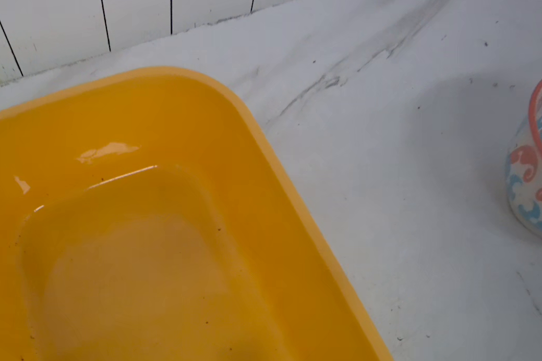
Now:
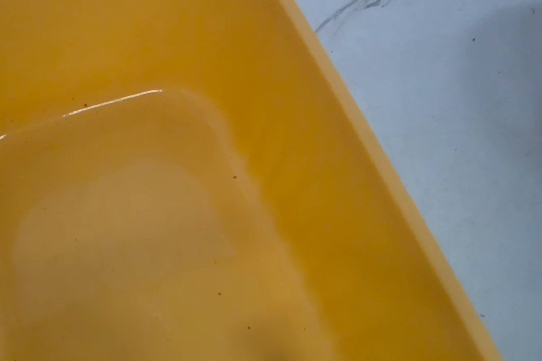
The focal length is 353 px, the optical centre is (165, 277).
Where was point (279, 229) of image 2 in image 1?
[254, 271]
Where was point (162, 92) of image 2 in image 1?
[161, 166]
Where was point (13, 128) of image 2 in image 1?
[48, 200]
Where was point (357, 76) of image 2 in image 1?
[319, 144]
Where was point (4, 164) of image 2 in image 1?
[41, 227]
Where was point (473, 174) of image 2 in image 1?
[418, 220]
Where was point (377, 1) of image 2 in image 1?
[337, 81]
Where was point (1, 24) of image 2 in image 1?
[42, 134]
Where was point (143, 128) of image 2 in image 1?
[146, 195]
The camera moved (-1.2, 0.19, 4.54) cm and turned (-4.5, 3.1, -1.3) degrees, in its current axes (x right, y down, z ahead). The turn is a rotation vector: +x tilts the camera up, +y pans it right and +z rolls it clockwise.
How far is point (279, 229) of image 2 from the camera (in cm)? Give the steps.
Same point in image 1: (254, 271)
Lens distortion: small
Without the rotation = (254, 271) rotated by (4.5, -3.1, 1.3) degrees = (235, 245)
Parallax in x = 235 - 279 = -44 px
Pixels from centre = 235 - 165 = 70 px
Depth = (focal length * move right - pixels from centre * move ahead) / parallax = (353 * (-1.2) - 70 * 4.54) / (-44) = (-423.6 - 317.8) / (-44) = -741.4 / (-44) = 16.8 cm
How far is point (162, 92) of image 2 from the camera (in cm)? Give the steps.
Same point in image 1: (161, 166)
Lens distortion: small, but non-square pixels can throw off triangulation
Depth ≈ 18.2 cm
